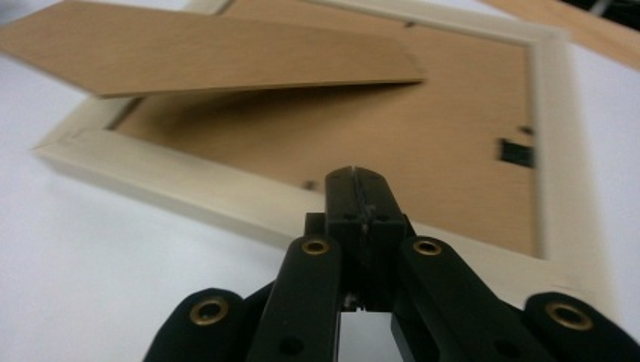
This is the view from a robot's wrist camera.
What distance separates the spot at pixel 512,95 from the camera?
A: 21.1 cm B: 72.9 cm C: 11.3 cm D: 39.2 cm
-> A
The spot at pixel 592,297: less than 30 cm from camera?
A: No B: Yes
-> B
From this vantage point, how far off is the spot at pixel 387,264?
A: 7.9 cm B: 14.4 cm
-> A
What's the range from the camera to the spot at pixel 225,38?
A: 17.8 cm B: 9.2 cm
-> A
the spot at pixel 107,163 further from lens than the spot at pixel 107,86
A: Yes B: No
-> A
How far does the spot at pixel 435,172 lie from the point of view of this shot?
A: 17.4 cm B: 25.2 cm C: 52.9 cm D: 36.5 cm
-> A
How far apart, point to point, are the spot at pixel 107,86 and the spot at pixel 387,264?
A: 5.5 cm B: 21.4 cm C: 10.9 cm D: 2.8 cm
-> C
